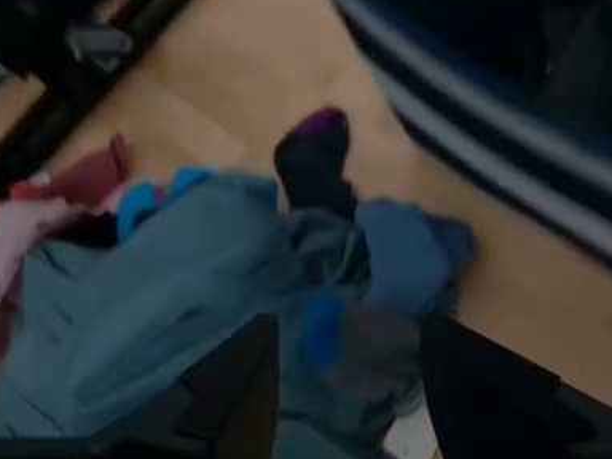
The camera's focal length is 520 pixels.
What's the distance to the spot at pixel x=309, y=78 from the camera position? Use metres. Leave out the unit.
0.568
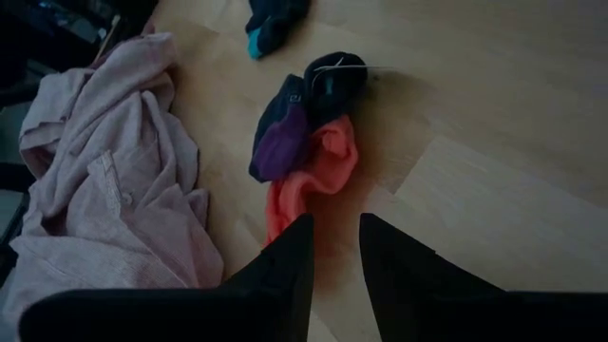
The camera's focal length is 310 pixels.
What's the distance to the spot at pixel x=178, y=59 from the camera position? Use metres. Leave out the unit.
0.405
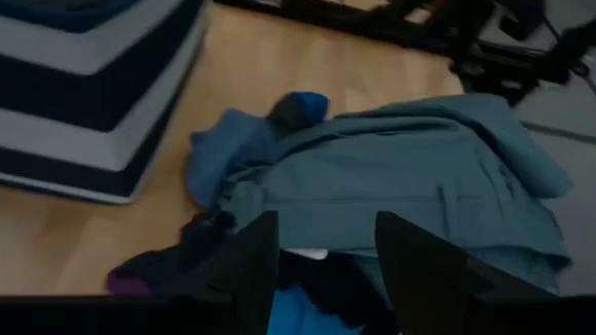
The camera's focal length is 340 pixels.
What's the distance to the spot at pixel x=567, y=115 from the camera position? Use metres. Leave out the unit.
2.100
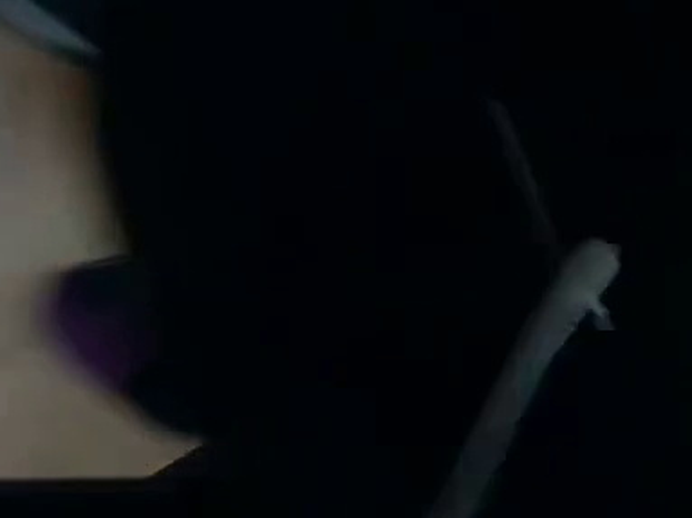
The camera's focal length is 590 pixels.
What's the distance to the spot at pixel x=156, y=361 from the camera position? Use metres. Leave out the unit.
0.221
